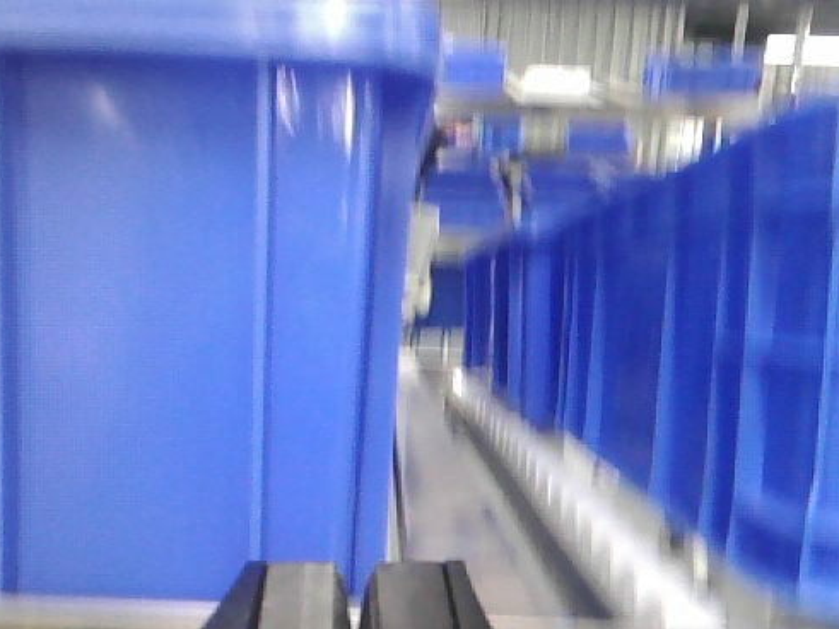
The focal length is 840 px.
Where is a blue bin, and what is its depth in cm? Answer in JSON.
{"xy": [822, 448], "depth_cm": 26.8}
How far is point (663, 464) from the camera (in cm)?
36.5
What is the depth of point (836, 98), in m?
0.25
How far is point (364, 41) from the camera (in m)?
0.20
